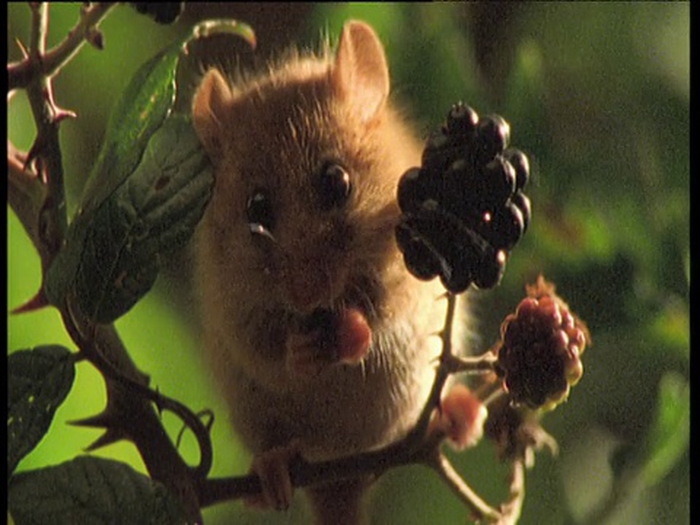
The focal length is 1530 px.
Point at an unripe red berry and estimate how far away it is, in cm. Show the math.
Position in the image: (541, 349)
Edges: (535, 407), (546, 282)
Size in the image = √((546 - 535)² + (407 - 282)²) = 125 px
Physical size ≈ 1.4 cm
Depth = focal length · physical size / size in the image = 1530 · 1.4 / 125 = 17.1 cm
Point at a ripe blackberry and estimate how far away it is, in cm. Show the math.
Position in the image: (464, 201)
Edges: (448, 289), (476, 113)
Size in the image = √((476 - 448)² + (289 - 113)²) = 178 px
Physical size ≈ 2.0 cm
Depth = focal length · physical size / size in the image = 1530 · 2.0 / 178 = 17.2 cm
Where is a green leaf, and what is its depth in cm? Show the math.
Position in the image: (126, 164)
Edges: (59, 304), (204, 21)
Size in the image = √((204 - 59)² + (304 - 21)²) = 318 px
Physical size ≈ 3.5 cm
Depth = focal length · physical size / size in the image = 1530 · 3.5 / 318 = 16.8 cm
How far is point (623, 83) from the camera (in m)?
0.198
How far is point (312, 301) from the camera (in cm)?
17.6
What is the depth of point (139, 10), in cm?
17.5
